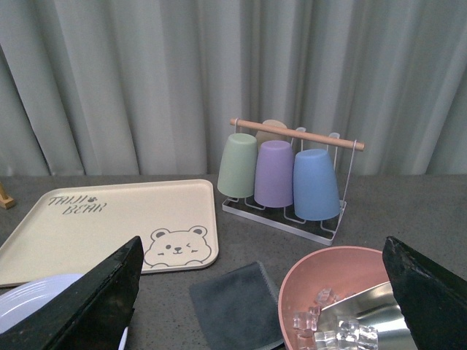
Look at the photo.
Up-down offset from the TCP line to the dark grey cloth seen at <236, 302>, per the wrist camera? Tell me briefly.
Jog 11.5 inches down.
Across and up/down, how far is the pink bowl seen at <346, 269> from where the TCP is pointing? Reply in plain English.
5.6 inches to the right and 9.1 inches down, then it's aligned.
how about the plate seen at <23, 300>, up or down from the tool axis in the gripper cam? Tell me briefly.
Shift down.
L/R offset to the plate seen at <23, 300> from the tips? Tell me briefly.
Probably 11.8 inches to the left.
